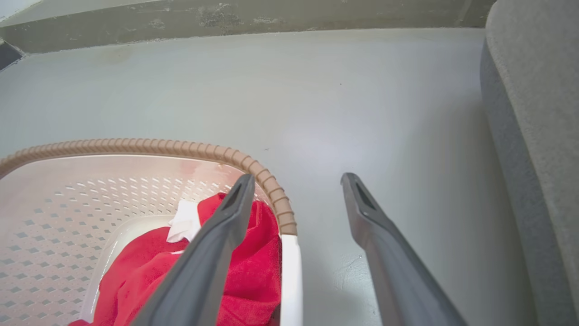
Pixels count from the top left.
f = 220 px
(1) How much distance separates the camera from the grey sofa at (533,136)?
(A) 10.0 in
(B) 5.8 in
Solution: B
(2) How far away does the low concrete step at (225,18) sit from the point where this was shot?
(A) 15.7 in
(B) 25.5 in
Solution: A
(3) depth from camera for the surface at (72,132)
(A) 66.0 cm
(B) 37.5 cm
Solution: B
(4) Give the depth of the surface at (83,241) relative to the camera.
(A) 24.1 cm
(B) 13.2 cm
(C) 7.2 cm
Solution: A
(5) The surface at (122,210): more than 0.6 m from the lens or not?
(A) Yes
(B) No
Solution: B
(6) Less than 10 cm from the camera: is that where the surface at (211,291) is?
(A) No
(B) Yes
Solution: B
